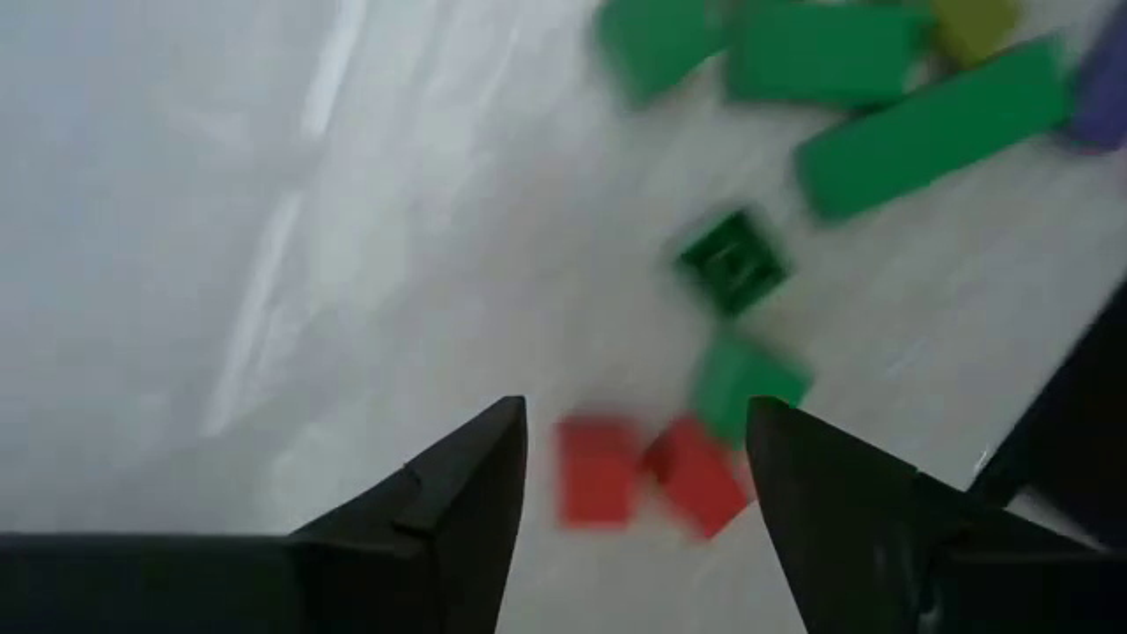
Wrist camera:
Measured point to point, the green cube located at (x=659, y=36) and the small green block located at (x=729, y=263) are 8.4 cm apart.
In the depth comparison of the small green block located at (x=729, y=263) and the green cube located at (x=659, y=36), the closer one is the green cube.
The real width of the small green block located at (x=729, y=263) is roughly 3.1 cm.
